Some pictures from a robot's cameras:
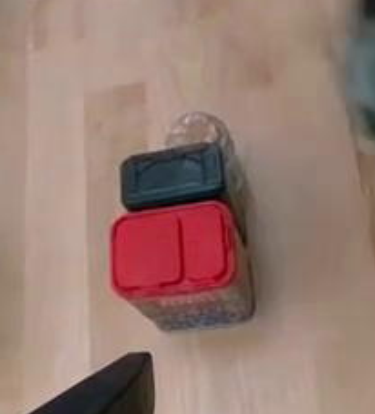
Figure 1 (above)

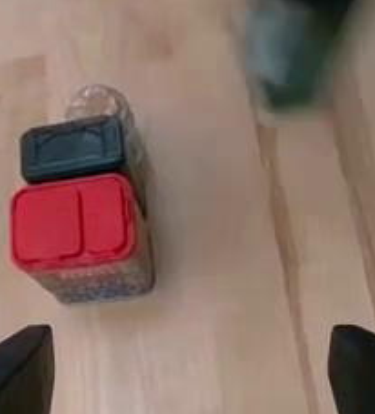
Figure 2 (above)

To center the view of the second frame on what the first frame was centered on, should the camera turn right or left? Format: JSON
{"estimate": "left"}

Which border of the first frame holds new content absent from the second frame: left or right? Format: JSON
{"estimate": "left"}

